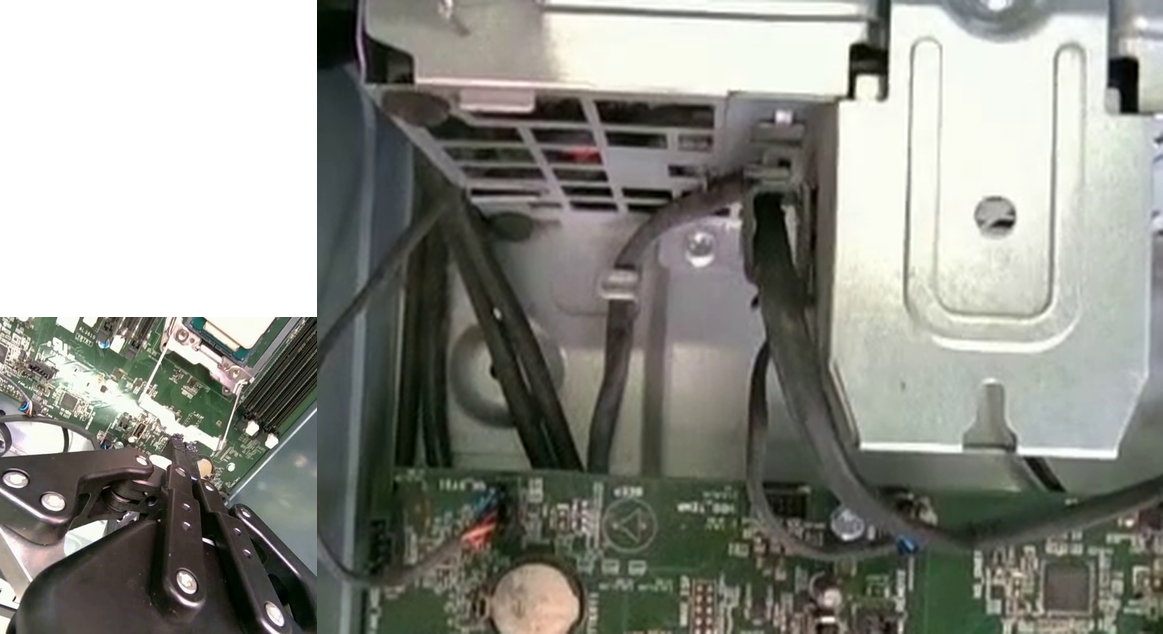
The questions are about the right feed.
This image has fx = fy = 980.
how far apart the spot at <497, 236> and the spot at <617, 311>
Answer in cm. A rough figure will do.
4

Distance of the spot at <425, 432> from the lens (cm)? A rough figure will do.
23

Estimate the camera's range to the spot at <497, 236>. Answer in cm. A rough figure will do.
24

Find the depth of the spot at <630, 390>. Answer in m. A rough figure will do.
0.24

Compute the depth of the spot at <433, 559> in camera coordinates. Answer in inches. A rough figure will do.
8

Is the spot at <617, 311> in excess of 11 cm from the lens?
Yes.

